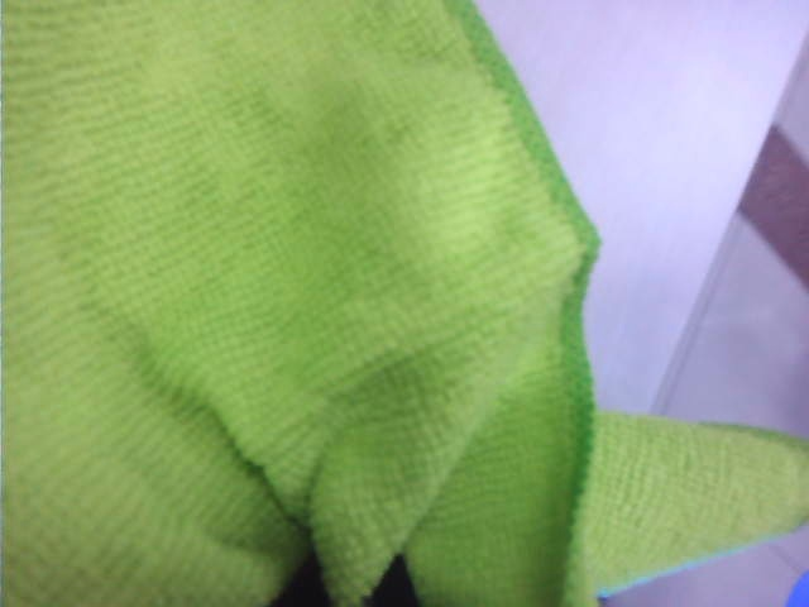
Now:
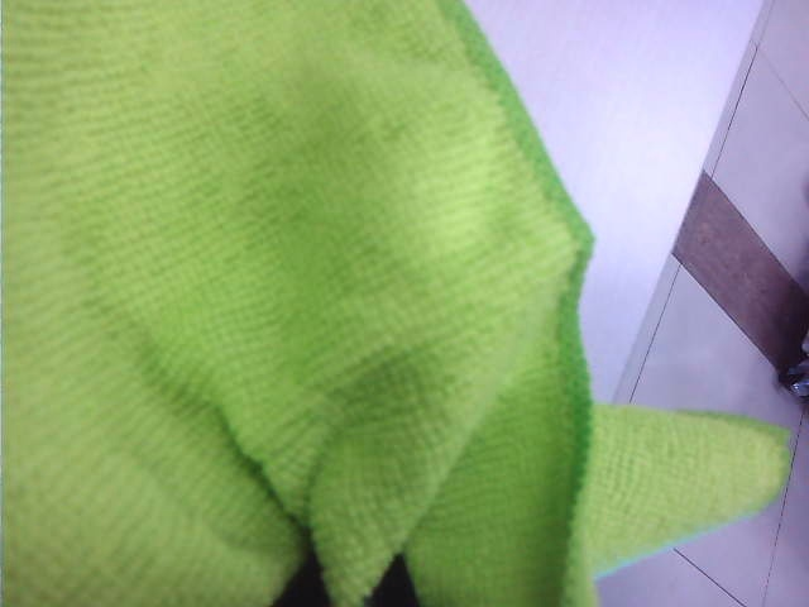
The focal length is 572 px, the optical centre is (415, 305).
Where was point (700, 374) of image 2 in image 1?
[763, 335]
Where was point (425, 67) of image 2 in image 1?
moved
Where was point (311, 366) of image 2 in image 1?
moved
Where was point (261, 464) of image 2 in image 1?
moved
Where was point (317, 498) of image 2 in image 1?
moved
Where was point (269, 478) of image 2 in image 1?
moved
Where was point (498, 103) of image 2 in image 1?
moved
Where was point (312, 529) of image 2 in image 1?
moved
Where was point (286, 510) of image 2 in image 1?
moved
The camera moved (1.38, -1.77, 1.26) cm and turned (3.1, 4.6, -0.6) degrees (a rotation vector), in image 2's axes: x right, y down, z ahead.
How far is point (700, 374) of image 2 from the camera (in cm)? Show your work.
Match in image 1: (763, 335)
Lens distortion: small
Without the rotation = (763, 335) rotated by (-3.1, -4.6, 0.6) degrees = (704, 367)
Disparity in y = 367 - 374 = -7 px, too small to triangulate
Estimated depth ≈ 151.5 cm
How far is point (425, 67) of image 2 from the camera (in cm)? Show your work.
Match in image 1: it moved, so can't triangulate
Estimated depth ≈ 8.8 cm
